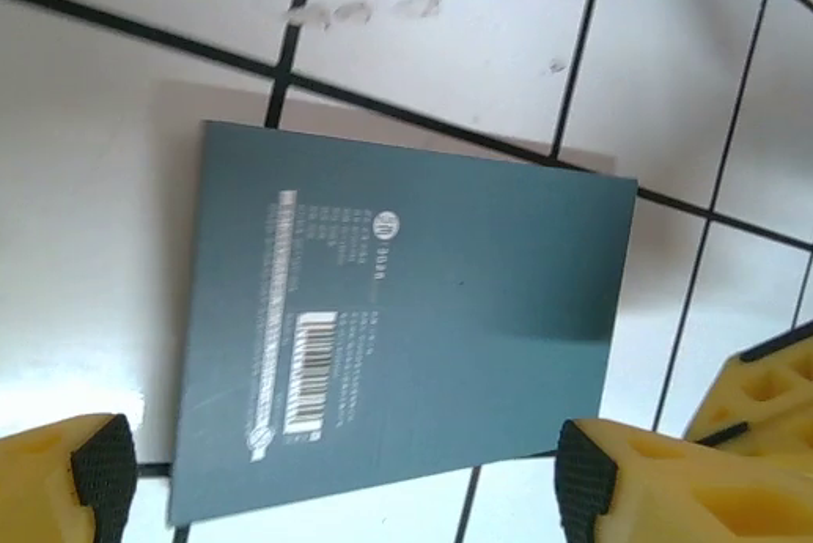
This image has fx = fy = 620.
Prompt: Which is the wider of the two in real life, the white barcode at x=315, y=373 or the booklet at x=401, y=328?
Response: the booklet

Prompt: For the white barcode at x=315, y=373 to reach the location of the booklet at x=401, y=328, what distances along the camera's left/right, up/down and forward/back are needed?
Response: 23 mm right, 9 mm up, 11 mm forward

